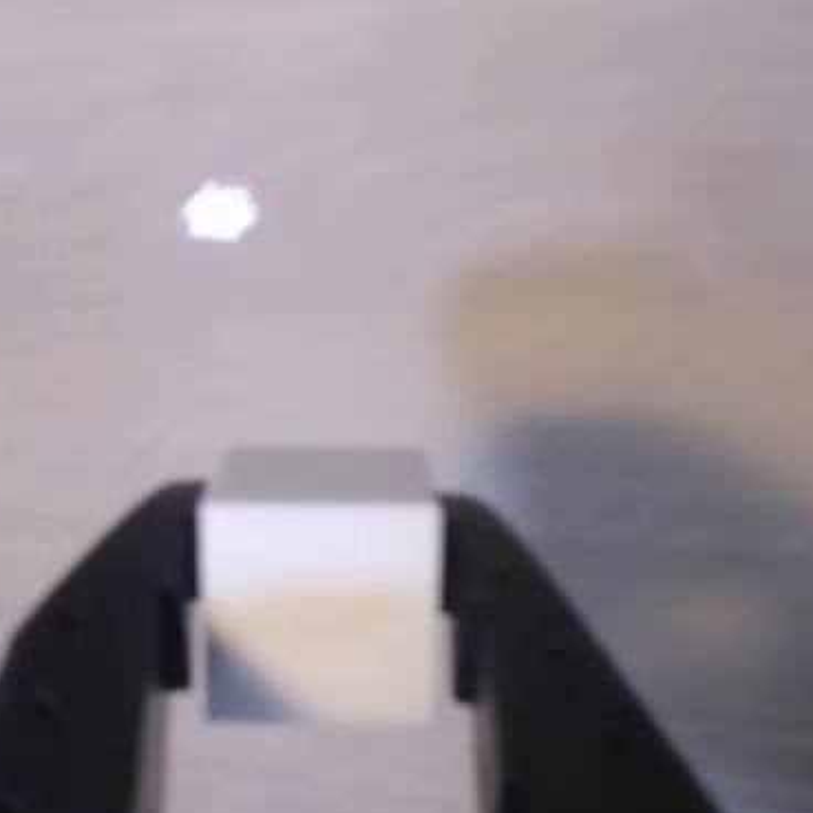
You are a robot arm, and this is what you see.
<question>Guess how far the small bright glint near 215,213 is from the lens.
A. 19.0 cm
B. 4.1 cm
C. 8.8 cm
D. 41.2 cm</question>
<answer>A. 19.0 cm</answer>
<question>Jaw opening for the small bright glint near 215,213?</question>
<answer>1.5 cm.</answer>
